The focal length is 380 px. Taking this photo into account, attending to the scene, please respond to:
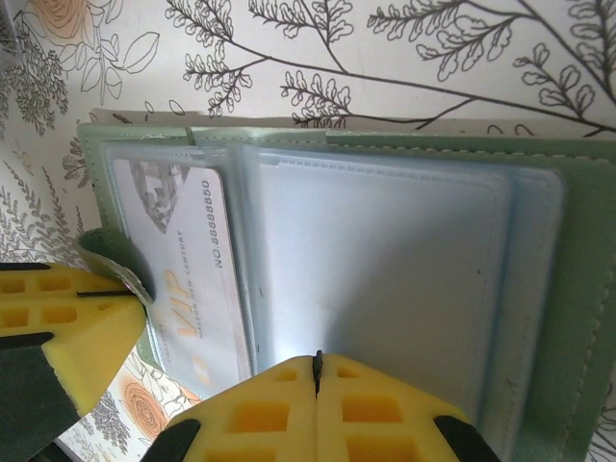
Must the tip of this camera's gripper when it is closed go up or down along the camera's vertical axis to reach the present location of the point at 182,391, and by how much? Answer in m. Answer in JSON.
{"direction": "down", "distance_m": 0.035}

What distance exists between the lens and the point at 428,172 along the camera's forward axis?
2.56 inches

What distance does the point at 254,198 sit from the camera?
3.63 inches

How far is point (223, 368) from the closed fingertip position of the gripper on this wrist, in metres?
0.044

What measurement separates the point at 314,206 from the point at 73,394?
0.105 m

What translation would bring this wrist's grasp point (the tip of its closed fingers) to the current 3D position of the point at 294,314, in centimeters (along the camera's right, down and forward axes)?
(-0.5, -1.5, 0.1)

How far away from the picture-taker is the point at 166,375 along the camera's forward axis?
0.168 m

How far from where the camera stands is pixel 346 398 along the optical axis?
70mm

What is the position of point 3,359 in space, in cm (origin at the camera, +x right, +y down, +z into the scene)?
(-8.6, 3.6, 10.4)

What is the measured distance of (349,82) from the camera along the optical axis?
0.262 feet

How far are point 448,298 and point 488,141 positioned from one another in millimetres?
30

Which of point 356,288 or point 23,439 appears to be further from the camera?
point 23,439

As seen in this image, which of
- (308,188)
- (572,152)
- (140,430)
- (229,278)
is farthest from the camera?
(140,430)

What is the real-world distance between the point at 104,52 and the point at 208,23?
0.163 feet

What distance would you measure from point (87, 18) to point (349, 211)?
114 millimetres

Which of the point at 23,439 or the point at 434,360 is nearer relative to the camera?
the point at 434,360

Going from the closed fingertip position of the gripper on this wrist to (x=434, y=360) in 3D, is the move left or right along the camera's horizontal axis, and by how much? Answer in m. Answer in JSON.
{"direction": "right", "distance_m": 0.024}

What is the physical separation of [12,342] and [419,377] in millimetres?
113

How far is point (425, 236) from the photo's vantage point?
6.8 cm

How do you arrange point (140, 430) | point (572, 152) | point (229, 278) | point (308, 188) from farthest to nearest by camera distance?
1. point (140, 430)
2. point (229, 278)
3. point (308, 188)
4. point (572, 152)

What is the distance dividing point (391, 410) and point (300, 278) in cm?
3.4

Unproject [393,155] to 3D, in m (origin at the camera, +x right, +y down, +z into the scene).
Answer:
(0.016, -0.014, 0.071)

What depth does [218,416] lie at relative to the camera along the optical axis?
2.50 inches

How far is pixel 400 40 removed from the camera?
72 mm

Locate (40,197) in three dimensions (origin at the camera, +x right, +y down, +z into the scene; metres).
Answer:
(-0.134, -0.016, 0.184)

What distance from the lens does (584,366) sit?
2.73 inches

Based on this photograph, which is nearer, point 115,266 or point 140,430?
point 115,266
